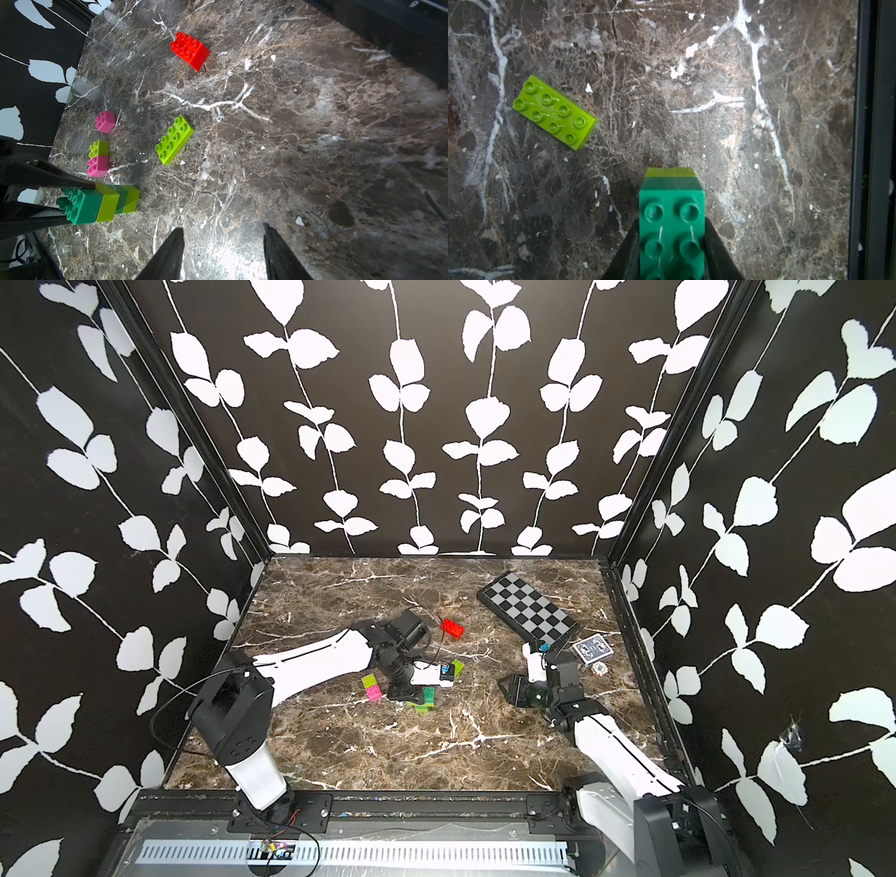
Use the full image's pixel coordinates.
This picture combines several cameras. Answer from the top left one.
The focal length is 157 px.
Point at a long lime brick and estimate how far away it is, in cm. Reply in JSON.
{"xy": [174, 139], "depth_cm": 21.8}
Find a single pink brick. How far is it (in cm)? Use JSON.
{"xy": [105, 122], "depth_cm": 32.5}
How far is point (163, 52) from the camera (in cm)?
30.0
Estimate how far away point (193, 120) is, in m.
0.221
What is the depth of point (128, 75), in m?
0.357
